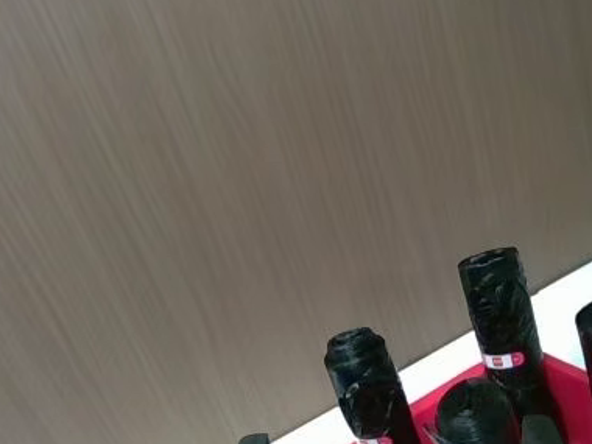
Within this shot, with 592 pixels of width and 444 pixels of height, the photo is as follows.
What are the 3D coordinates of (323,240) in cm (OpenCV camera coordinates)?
(2.7, 1.8, 59.2)

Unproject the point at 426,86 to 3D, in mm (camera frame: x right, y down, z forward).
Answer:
(130, -134, 604)

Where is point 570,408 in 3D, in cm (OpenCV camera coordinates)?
(20.5, 14.0, 43.3)

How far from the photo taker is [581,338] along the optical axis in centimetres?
31.6

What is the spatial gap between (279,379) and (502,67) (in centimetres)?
39.3

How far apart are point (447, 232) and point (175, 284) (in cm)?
28.2

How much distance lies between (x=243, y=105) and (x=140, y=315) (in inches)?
7.98

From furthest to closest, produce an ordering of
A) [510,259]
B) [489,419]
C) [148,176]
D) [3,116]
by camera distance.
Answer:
[148,176], [3,116], [510,259], [489,419]

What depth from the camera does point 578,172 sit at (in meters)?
0.69

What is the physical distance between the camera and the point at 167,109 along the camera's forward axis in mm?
531

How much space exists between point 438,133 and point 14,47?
377mm

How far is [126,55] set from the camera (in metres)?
0.52

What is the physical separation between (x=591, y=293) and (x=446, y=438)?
1.498ft

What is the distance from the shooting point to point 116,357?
0.54m

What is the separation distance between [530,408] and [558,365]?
4.2cm

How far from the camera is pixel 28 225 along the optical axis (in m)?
0.51

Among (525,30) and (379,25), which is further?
(525,30)

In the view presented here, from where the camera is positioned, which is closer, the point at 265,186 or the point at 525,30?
the point at 265,186

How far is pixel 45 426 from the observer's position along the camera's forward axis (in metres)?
0.53

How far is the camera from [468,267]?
43.0 cm

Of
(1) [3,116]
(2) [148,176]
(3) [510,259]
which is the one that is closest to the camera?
(3) [510,259]

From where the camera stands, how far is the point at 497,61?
0.63m
